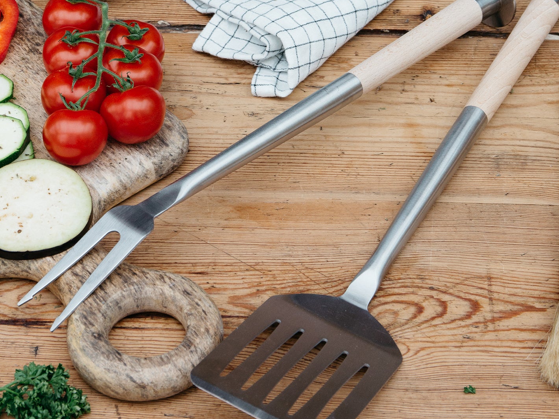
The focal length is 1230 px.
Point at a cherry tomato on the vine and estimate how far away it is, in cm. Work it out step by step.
Location: (74, 136)
Edges: (43, 137), (108, 133)
Size in the image = √((108 - 43)² + (137 - 133)²) = 65 px
Actual size ≈ 3.8 cm
Distance = focal length × actual size / size in the image = 1230 × 3.8 / 65 = 71.9 cm
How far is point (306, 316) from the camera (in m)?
0.649
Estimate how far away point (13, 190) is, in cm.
70.2
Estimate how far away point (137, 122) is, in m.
0.737
